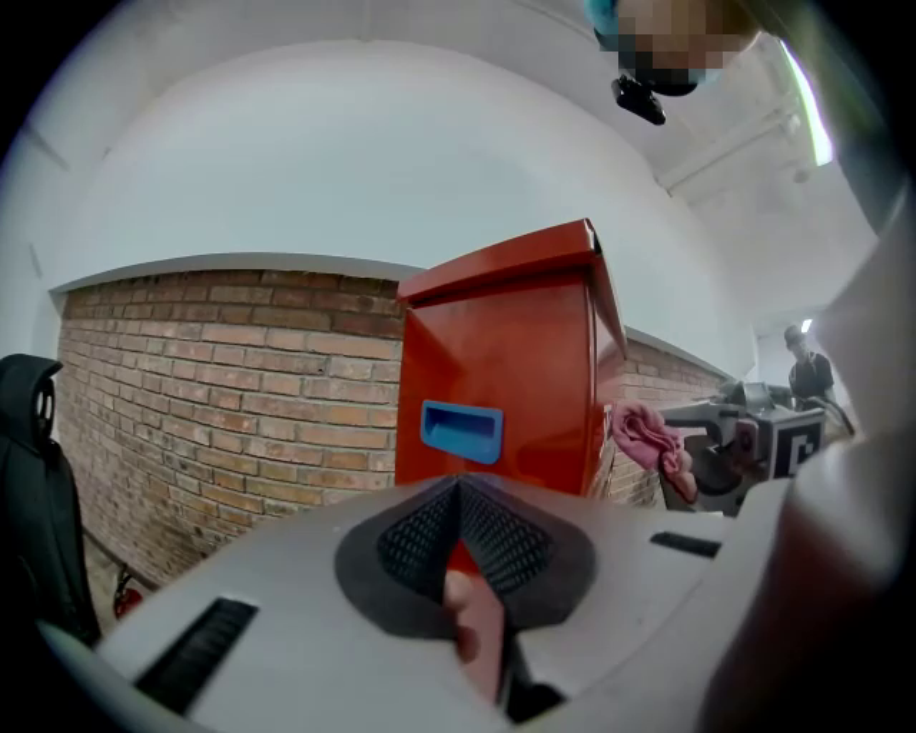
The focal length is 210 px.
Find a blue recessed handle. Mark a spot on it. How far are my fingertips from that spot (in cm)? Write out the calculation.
Where the fingertips would meet: pixel (470, 466), depth: about 11.0 cm
Blue recessed handle: pixel (461, 427), depth: about 16.1 cm
Forward = object depth - fingertip depth = 16.1 - 11.0 = 5.1 cm
Right of the fingertips: about -0.4 cm
Down from the fingertips: about -0.7 cm
Total distance = sqrt(forward^2 + right^2 + down^2) = sqrt(5.1^2 + (-0.4)^2 + (-0.7)^2) = 5.2 cm
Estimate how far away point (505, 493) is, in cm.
8.4
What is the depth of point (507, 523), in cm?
7.3
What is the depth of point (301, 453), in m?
0.47
